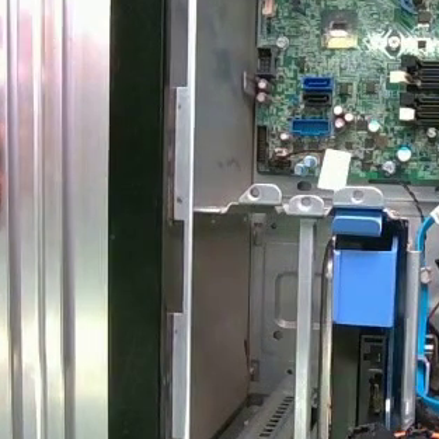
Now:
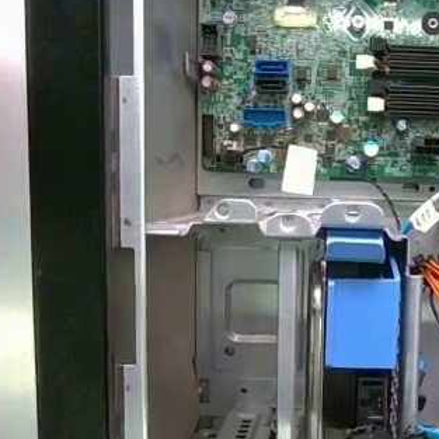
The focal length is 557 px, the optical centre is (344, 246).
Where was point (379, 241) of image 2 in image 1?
[378, 219]
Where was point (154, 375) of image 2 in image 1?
[204, 345]
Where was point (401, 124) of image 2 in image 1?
[431, 131]
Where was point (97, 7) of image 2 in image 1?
[160, 36]
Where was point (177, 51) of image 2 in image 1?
[236, 71]
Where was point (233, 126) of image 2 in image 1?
[283, 135]
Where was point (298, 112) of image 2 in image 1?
[339, 123]
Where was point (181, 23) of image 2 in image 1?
[240, 47]
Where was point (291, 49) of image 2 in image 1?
[334, 68]
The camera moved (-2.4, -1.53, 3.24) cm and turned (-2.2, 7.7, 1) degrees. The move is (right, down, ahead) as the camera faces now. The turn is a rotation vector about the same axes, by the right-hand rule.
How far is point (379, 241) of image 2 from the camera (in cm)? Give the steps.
In image 1: (378, 219)
Lens distortion: small
Without the rotation = (378, 219) rotated by (2.2, -7.7, -1) degrees = (302, 198)
Disparity in x = 302 − 379 = -77 px
Pixels from centre = 302 − 344 = -42 px
Depth = (focal length × move right − pixels from centre × move ahead) ÷ disparity = (557 × (-2.4) − (-42) × 3.24) ÷ (-77) = (-1336.8 − (-136.08)) ÷ (-77) = -1200.72 ÷ (-77) = 15.6 cm
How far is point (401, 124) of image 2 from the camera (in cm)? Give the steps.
In image 1: (431, 131)
Lens distortion: small
Without the rotation = (431, 131) rotated by (2.2, -7.7, -1) degrees = (354, 109)
Disparity in x = 354 − 401 = -47 px
Pixels from centre = 354 − 344 = 10 px
Depth = (focal length × move right − pixels from centre × move ahead) ÷ disparity = (557 × (-2.4) − 10 × 3.24) ÷ (-47) = (-1336.8 − 32.4) ÷ (-47) = -1369.2 ÷ (-47) = 29.1 cm
